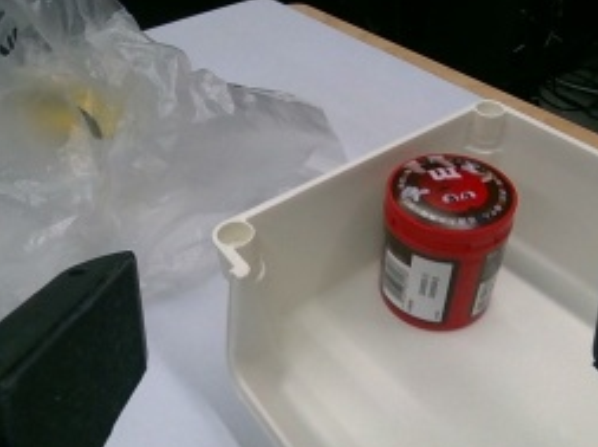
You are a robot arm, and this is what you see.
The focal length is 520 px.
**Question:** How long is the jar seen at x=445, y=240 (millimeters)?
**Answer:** 96 millimeters

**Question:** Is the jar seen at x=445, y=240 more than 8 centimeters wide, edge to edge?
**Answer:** no

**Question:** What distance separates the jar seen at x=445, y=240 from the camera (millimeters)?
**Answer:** 242 millimeters

